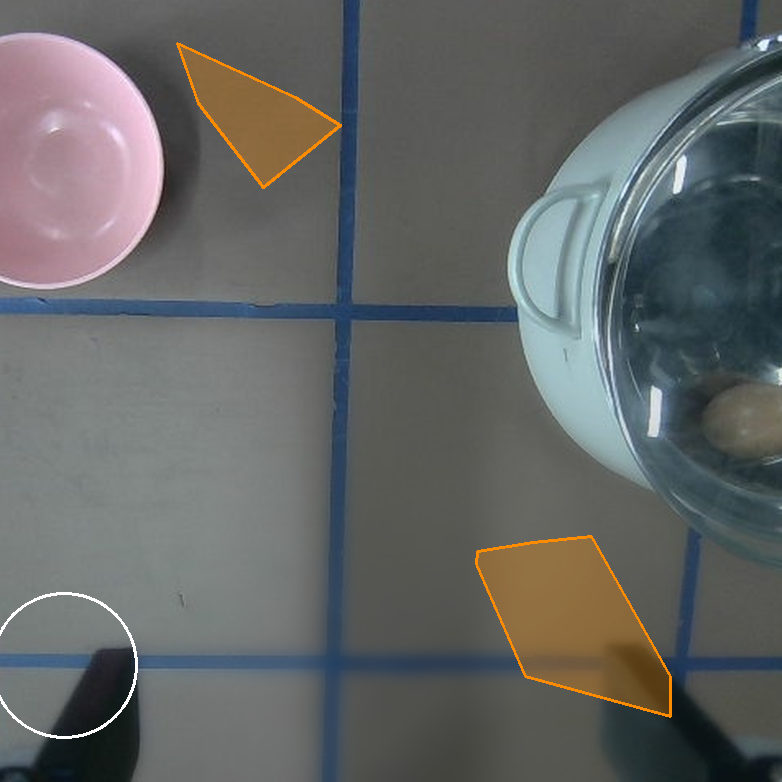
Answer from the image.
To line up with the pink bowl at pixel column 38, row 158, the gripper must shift left.
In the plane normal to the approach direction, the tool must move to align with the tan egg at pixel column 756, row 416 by twenty-four centimetres right and one centimetre up.
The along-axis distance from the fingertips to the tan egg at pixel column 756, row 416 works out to twenty-six centimetres.
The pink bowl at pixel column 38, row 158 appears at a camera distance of forty-six centimetres.
